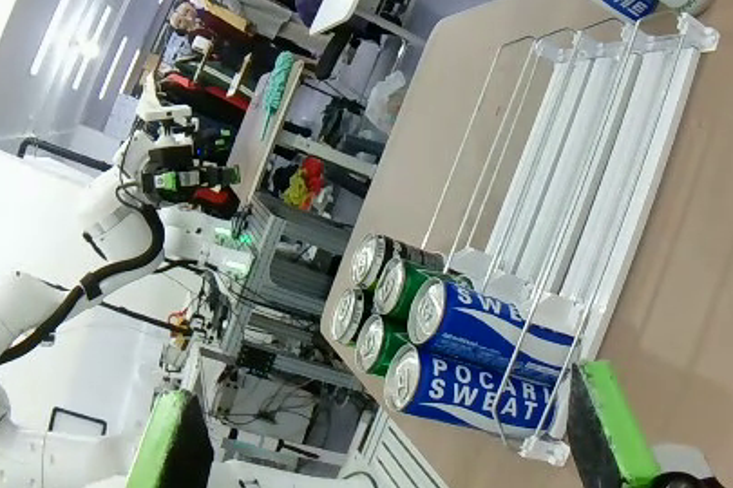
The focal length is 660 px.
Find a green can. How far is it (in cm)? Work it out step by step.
Location: (380, 338)
Opposite edges: (368, 373), (390, 323)
Size in pixels = √((390 − 368)² + (373 − 323)²) = 55 px
True size ≈ 4.6 cm
Distance = focal length × true size / size in pixels = 660 × 4.6 / 55 = 55.2 cm
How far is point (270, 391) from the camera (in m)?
3.26
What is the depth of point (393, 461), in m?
1.03
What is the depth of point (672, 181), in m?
0.50
